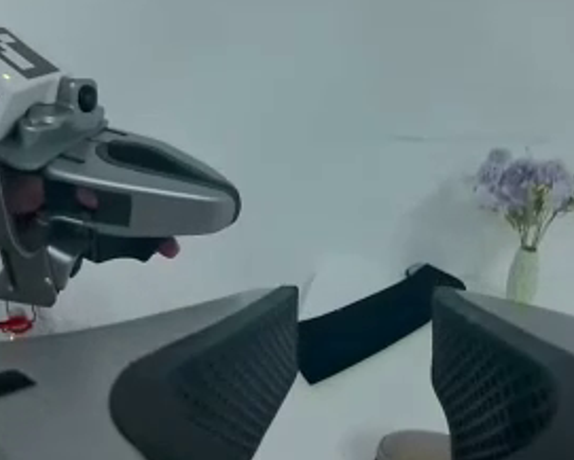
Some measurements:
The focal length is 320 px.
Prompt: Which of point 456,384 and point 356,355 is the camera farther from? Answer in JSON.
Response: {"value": "point 356,355"}

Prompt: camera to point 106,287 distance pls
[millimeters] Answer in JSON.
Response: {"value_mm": 964}

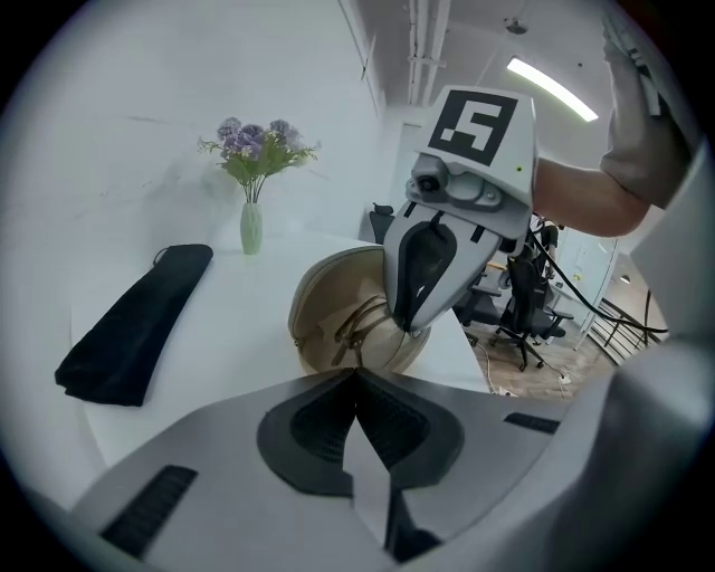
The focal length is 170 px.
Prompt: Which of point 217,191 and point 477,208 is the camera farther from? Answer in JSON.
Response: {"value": "point 217,191"}

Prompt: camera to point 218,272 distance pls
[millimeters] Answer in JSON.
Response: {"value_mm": 272}

